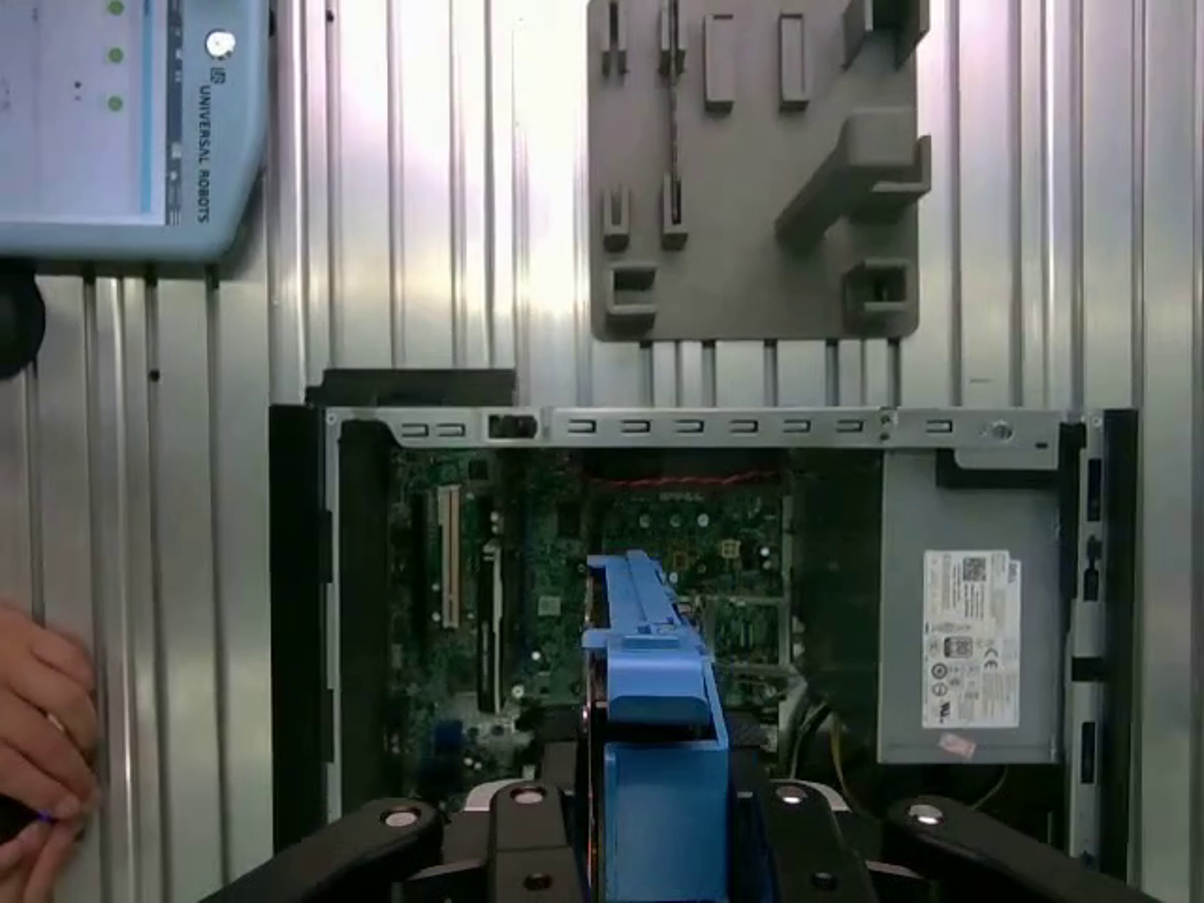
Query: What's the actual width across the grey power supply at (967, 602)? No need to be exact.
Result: Probably around 8 cm.
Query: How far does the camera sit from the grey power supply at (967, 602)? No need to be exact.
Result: About 32 cm.
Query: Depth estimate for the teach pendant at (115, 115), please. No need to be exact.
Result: Around 45 cm.
